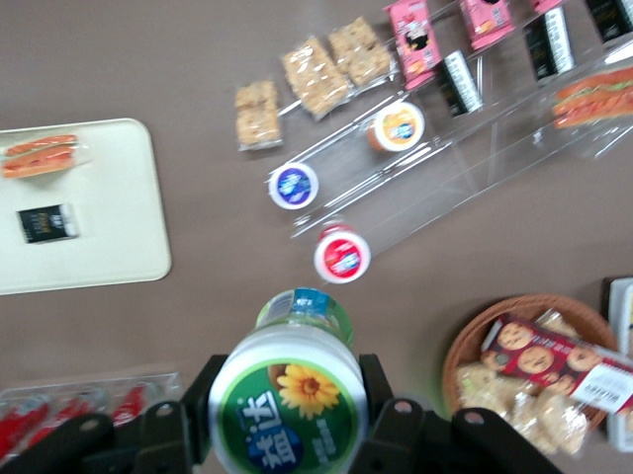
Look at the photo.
Question: Compared with the green gum near <288, 392>, is the tray near <119, 217> closer to the camera? Answer yes or no.
Answer: No

Question: So how far away from us is the surface at <588, 37> in this picture? (in mm)
Answer: ~571 mm

Question: Tell me how far it is between the tray near <119, 217> and the green gum near <288, 392>. (in mm)
Answer: ~610 mm

Question: please estimate depth for the surface at <335, 382>
(in mm)
Answer: ~121 mm

Question: Need depth of the surface at <398, 295> from the camera. (in mm)
Answer: ~660 mm

Question: camera to the surface at <584, 162> distance pls
(in mm)
Answer: ~622 mm

